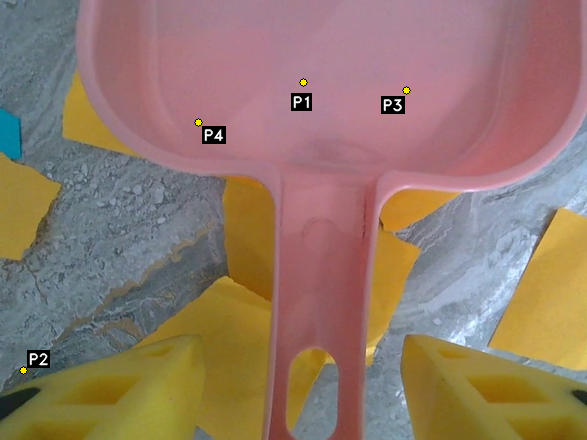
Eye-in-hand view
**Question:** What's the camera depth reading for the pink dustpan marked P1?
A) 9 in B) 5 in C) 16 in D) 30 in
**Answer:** B

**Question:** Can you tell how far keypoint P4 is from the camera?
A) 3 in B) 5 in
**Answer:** B

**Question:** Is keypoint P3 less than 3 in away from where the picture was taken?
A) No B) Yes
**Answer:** A

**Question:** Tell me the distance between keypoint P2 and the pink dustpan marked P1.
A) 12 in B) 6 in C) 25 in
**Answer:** B

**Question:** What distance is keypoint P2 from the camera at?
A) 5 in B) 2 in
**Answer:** A

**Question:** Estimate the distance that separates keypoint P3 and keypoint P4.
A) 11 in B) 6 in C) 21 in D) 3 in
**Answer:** D

